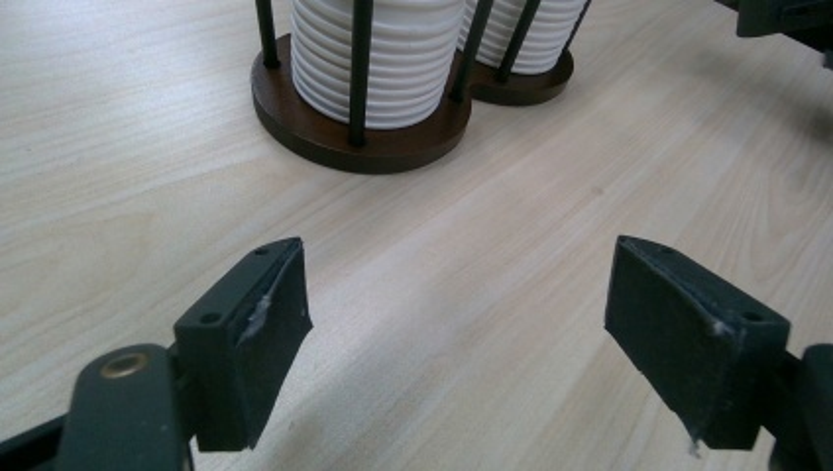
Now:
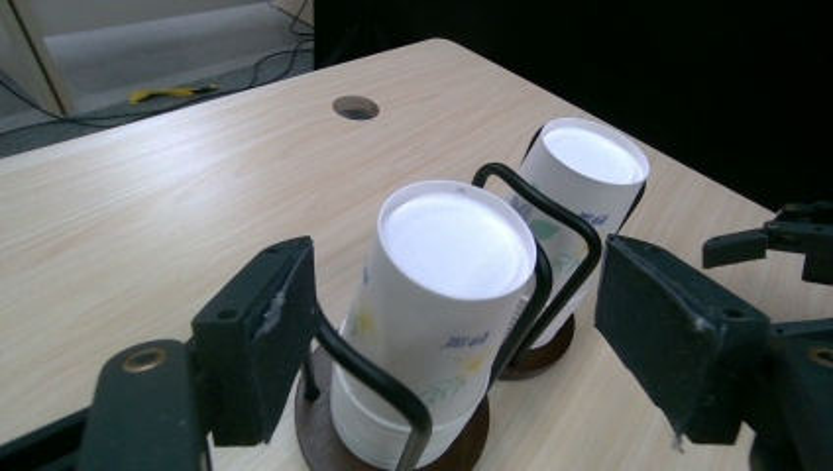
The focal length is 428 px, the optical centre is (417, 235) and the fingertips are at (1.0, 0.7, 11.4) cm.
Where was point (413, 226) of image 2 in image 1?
out of view
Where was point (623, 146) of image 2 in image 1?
out of view
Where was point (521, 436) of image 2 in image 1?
[505, 144]
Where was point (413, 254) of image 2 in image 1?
out of view
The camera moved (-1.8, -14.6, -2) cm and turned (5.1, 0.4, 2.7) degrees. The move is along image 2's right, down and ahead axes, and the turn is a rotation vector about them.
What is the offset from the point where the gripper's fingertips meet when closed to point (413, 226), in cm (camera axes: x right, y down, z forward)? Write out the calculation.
Same point in image 1: out of view, so can't triangulate
Depth by eye ≈ 14.2 cm
Right of the camera = (x - centre x) * depth / focal length = (413 - 417) * 14.2 / 428 = -0.1 cm
Down from the camera = (y - centre y) * depth / focal length = (226 - 235) * 14.2 / 428 = -0.3 cm
Offset = (right, down, depth) - fingertips = (-0.1, -0.3, 14.2) - (1.0, 0.7, 11.4) = (-1.1, -1.0, 2.8) cm
Between the fingers? no
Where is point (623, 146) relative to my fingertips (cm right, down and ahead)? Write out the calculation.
Same point in image 1: out of view, so can't triangulate
Depth by eye ≈ 21.2 cm
Right of the camera = (x - centre x) * depth / focal length = (623 - 417) * 21.2 / 428 = 10.2 cm
Down from the camera = (y - centre y) * depth / focal length = (146 - 235) * 21.2 / 428 = -4.4 cm
Offset = (right, down, depth) - fingertips = (10.2, -4.4, 21.2) - (1.0, 0.7, 11.4) = (9.2, -5.1, 9.8) cm
Between the fingers? no
